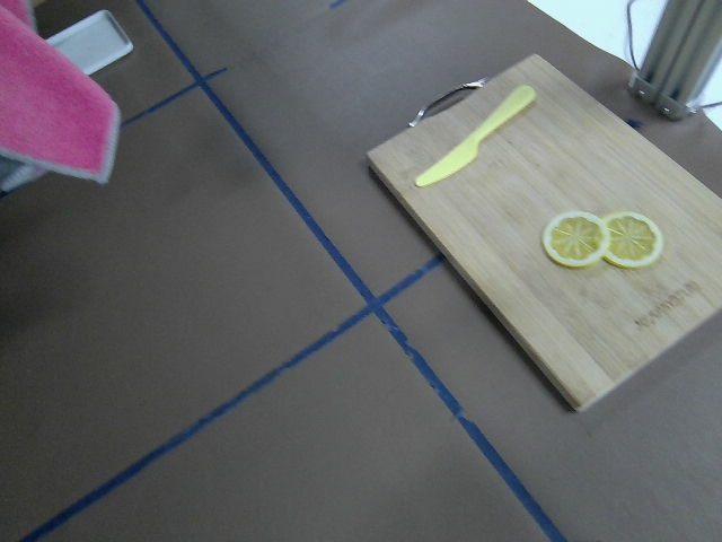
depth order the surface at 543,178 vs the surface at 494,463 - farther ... the surface at 543,178
